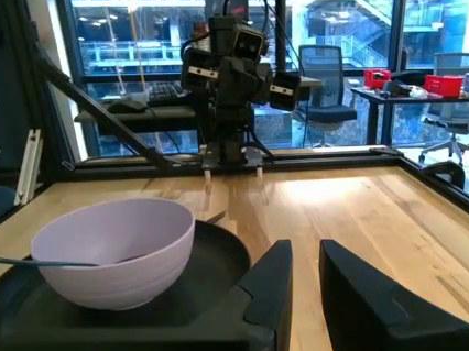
Say which of the bowl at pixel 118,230 and the spoon at pixel 28,263 is closer to the gripper's fingertips.
Answer:
the spoon
